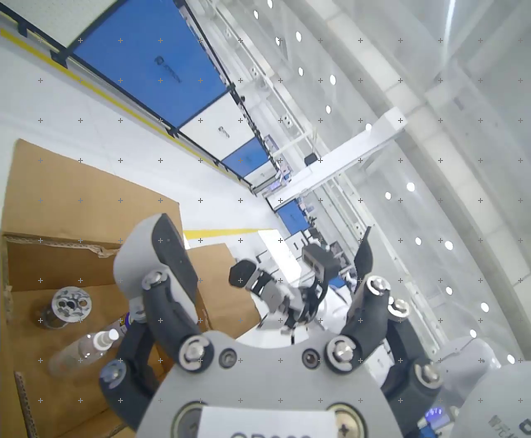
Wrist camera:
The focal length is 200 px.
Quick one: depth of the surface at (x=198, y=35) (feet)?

about 6.5 ft

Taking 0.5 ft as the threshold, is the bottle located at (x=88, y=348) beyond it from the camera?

yep

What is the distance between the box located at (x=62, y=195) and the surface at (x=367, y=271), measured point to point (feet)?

about 1.2 ft

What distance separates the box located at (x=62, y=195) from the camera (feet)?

about 0.8 ft

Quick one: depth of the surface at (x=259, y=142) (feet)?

about 13.4 ft

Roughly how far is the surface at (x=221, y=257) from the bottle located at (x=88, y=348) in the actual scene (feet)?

about 1.0 ft

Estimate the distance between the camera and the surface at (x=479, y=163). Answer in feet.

about 13.3 ft

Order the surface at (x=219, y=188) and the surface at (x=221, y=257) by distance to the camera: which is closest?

the surface at (x=221, y=257)

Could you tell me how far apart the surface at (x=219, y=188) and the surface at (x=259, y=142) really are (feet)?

about 4.6 ft

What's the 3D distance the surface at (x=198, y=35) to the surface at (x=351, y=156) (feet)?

about 14.6 ft

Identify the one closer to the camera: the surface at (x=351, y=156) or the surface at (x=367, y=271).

the surface at (x=367, y=271)

